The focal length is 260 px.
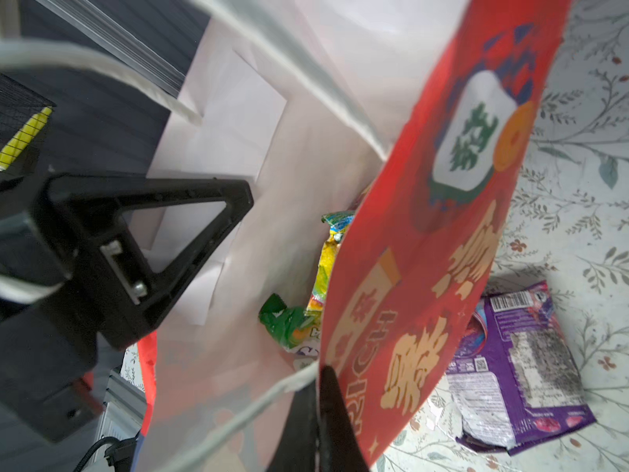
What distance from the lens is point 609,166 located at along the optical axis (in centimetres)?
27.9

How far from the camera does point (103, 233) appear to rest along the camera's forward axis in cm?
9.1

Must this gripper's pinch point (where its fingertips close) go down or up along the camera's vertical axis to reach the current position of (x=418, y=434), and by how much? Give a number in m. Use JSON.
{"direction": "down", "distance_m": 0.181}

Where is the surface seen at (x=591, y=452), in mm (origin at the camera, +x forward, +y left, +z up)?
(256, -272, -197)

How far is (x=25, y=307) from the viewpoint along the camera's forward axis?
0.065 m

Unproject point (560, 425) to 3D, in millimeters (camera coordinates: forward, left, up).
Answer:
(231, -218, -156)

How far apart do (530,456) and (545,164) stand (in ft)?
0.989

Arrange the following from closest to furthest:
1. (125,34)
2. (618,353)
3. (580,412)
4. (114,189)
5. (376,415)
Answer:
(114,189), (376,415), (580,412), (618,353), (125,34)

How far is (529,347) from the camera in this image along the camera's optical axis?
25.4 cm

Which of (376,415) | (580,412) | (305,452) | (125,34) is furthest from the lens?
(125,34)

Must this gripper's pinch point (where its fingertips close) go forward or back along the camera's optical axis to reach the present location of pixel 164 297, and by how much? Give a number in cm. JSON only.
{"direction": "forward", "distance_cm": 2.1}

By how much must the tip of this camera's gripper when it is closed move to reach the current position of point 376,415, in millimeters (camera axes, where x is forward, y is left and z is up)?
(24, -25, -26)

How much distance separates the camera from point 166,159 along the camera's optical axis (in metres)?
0.117

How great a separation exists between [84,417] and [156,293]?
4.1 cm

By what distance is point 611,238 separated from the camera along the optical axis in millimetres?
270

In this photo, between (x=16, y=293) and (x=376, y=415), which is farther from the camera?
(x=376, y=415)

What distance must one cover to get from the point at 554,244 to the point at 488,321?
11.5 cm

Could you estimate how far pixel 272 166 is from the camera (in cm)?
15.7

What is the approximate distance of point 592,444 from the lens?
0.840ft

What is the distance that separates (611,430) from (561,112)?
12.50 inches

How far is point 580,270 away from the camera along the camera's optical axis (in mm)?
279

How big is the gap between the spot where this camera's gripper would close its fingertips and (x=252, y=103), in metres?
0.122

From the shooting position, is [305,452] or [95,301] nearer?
[305,452]

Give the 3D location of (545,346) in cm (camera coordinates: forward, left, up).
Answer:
(24.8, -22.1, -9.8)

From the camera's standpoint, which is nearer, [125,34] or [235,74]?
[235,74]

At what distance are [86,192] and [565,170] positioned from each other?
0.425 metres

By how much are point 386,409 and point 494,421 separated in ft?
0.692
